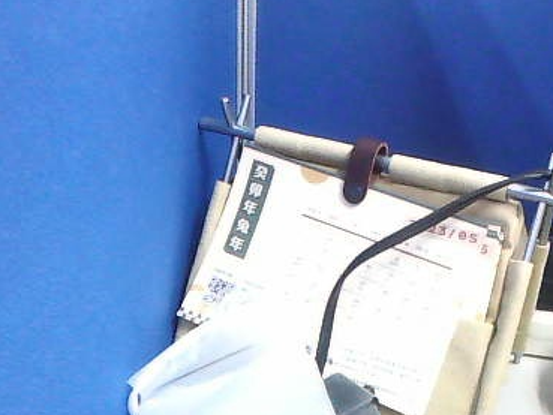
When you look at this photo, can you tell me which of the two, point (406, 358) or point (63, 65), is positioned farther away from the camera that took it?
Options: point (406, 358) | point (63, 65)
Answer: point (406, 358)
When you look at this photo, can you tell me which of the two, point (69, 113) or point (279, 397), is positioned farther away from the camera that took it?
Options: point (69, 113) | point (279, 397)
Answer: point (279, 397)
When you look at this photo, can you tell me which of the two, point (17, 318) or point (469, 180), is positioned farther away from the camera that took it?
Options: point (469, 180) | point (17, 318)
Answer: point (469, 180)
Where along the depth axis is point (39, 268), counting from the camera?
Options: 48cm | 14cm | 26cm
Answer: 26cm
